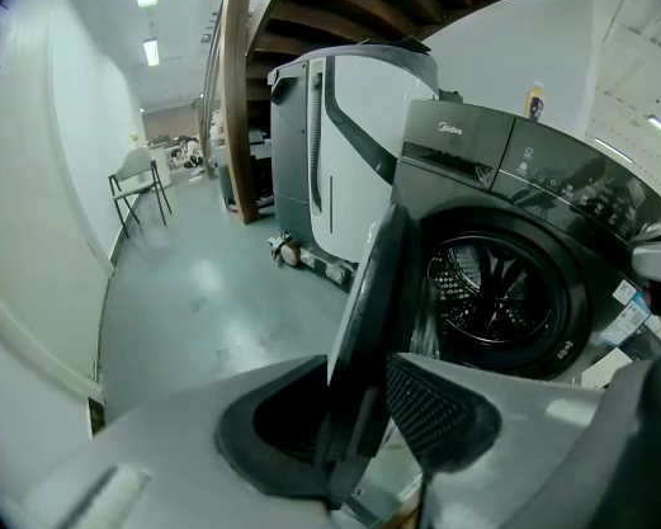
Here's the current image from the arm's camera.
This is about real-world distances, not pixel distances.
Straight-line distance, pixel (343, 192) to pixel (327, 344): 64 centimeters.
The straight-line distance between pixel (353, 201) and pixel (308, 111) is 37 centimeters.
In this photo, of pixel (187, 241) and pixel (343, 192), the more distant one is pixel (187, 241).
Of pixel (327, 344) and pixel (308, 111), the camera is farther from pixel (327, 344).
Pixel (235, 122) has a depth from the camera of 109 centimeters.
